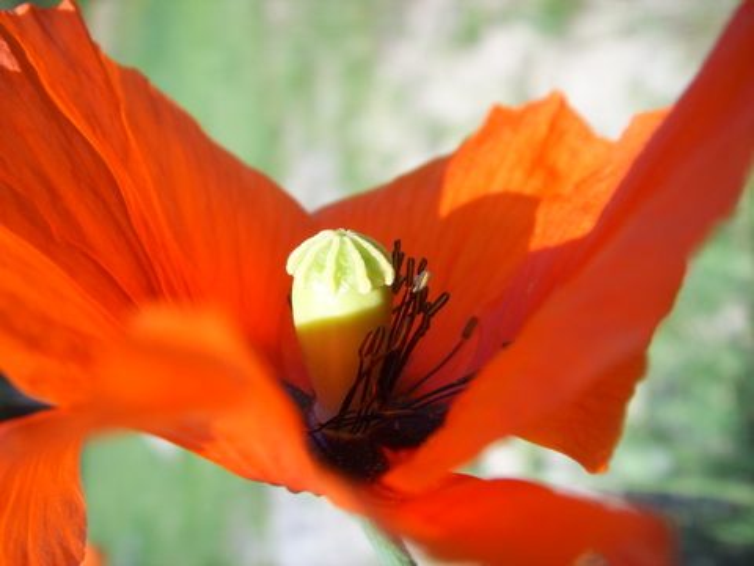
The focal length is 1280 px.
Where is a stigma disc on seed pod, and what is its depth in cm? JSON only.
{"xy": [338, 307], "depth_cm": 10.1}
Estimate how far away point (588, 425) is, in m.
0.093
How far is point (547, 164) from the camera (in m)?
0.111
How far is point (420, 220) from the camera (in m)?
0.115
